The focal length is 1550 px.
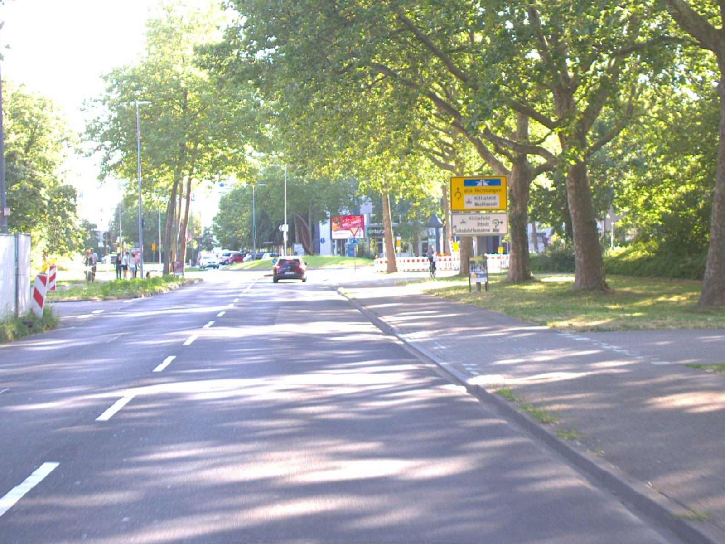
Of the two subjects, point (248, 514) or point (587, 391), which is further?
point (587, 391)

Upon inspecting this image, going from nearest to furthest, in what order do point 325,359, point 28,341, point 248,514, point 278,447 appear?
1. point 248,514
2. point 278,447
3. point 325,359
4. point 28,341

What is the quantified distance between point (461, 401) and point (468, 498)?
7178 millimetres

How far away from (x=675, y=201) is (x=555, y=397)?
188 feet

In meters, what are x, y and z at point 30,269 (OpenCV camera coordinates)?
(-6.92, -0.05, 32.21)

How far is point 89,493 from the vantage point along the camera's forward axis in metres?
10.9

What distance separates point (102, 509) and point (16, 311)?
21.2 metres

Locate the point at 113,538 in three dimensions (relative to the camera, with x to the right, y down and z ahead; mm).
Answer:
(-1497, 1588, 9301)

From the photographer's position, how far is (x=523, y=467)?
12.3 metres

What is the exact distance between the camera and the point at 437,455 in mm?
12996

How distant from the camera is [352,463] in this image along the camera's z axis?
1247 cm

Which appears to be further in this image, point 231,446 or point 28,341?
point 28,341

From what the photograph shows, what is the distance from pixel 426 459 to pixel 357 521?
3111mm

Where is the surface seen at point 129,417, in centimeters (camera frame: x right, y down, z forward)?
(-241, 150, 1605)

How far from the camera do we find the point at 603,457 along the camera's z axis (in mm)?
12404

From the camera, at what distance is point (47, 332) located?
32368mm

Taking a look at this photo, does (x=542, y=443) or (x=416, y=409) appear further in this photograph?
(x=416, y=409)

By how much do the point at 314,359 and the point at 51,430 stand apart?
971cm

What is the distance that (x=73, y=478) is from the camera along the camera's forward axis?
38.3 feet

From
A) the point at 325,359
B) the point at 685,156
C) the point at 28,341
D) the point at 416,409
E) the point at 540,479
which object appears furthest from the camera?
the point at 685,156

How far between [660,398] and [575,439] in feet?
11.5

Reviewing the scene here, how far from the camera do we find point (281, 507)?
33.7 feet

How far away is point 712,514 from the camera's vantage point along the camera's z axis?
9.64 m
